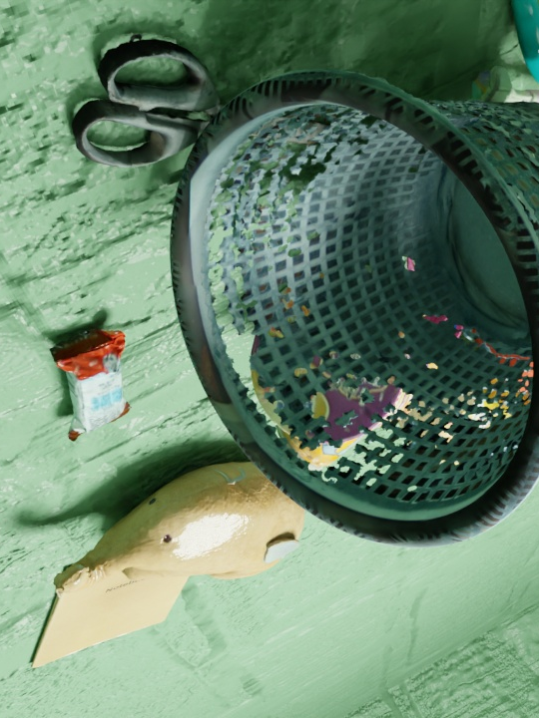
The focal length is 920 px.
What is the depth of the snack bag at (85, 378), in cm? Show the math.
Endpoints: (86, 334), (104, 425)
Physical size: about 5.7 cm
Size in the image = sqrt((104 - 86)^2 + (425 - 334)^2) = 93 px
Depth = focal length * physical size / size in the image = 920 * 5.7 / 93 = 56.4 cm
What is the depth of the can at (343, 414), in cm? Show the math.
Endpoints: (256, 387), (411, 401)
Physical size: about 12.4 cm
Size in the image = sqrt((411 - 256)^2 + (401 - 387)^2) = 156 px
Depth = focal length * physical size / size in the image = 920 * 12.4 / 156 = 73.1 cm
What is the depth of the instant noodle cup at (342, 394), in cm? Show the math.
Endpoints: (251, 348), (411, 402)
Physical size: about 11.7 cm
Size in the image = sqrt((411 - 251)^2 + (402 - 348)^2) = 169 px
Depth = focal length * physical size / size in the image = 920 * 11.7 / 169 = 63.7 cm
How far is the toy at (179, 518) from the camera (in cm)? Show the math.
Endpoints: (69, 565), (296, 546)
Physical size: about 18.5 cm
Size in the image = sqrt((296 - 69)^2 + (565 - 546)^2) = 228 px
Depth = focal length * physical size / size in the image = 920 * 18.5 / 228 = 74.6 cm
